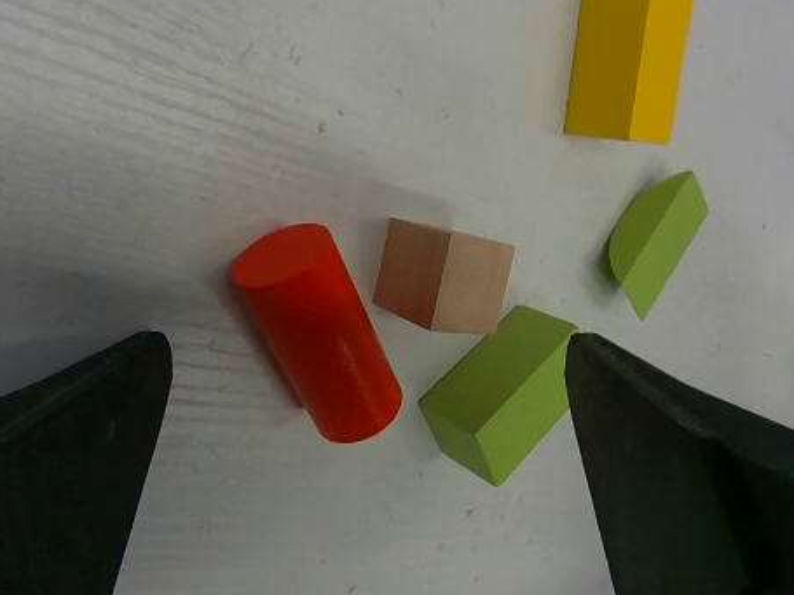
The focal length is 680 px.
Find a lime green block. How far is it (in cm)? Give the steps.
Pixel: (499, 402)
Edges: (447, 454), (575, 327)
Apparent size = sqrt((575 - 447)^2 + (454 - 327)^2) = 180 px
Real size: about 5.5 cm
Distance = focal length * real size / apparent size = 680 * 5.5 / 180 = 20.8 cm
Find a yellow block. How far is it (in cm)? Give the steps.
Pixel: (636, 14)
Edges: (577, 47), (682, 60)
Apparent size = sqrt((682 - 577)^2 + (60 - 47)^2) = 106 px
Real size: about 3.3 cm
Distance = focal length * real size / apparent size = 680 * 3.3 / 106 = 21.2 cm
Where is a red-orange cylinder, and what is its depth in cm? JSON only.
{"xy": [294, 285], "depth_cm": 14.6}
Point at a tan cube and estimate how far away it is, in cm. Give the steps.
Pixel: (442, 280)
Edges: (381, 267), (503, 292)
Apparent size = sqrt((503 - 381)^2 + (292 - 267)^2) = 125 px
Real size: about 3.3 cm
Distance = focal length * real size / apparent size = 680 * 3.3 / 125 = 18.0 cm
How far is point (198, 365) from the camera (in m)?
0.158
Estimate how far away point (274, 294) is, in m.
0.147
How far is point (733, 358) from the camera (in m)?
0.344
